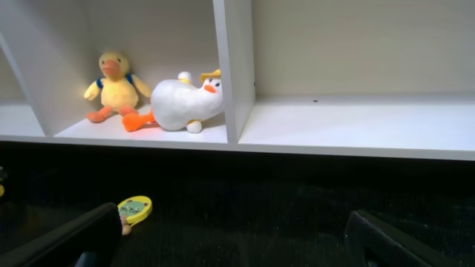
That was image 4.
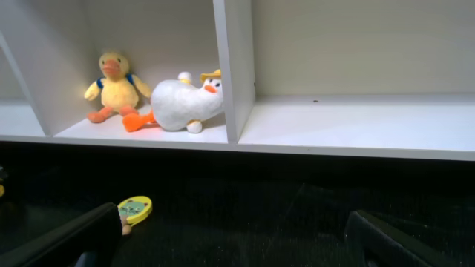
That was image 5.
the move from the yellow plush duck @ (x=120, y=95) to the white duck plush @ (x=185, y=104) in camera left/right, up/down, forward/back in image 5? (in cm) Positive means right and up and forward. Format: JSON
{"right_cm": 14.1, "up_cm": -3.0, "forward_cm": -10.5}
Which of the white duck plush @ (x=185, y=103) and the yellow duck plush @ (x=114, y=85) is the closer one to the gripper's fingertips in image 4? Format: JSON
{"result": "white duck plush"}
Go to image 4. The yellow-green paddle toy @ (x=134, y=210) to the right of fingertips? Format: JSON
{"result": false}
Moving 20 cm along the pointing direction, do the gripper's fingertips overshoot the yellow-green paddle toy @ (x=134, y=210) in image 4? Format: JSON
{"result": true}
